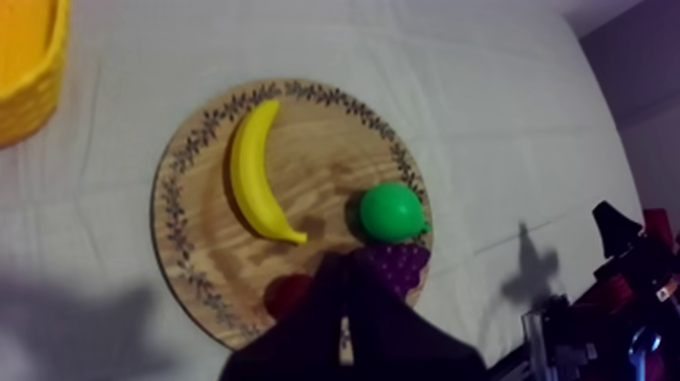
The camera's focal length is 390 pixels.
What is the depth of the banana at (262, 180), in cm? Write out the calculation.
Physical size ≈ 13.1 cm
Edge pixels: (249, 114), (275, 238)
Apparent size = √((275 - 249)² + (238 - 114)²) = 127 px
Distance from the camera = focal length · physical size / apparent size = 390 · 13.1 / 127 = 40.2 cm
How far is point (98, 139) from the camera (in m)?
0.35
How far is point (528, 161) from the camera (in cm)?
66.0
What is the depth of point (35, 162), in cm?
30.9
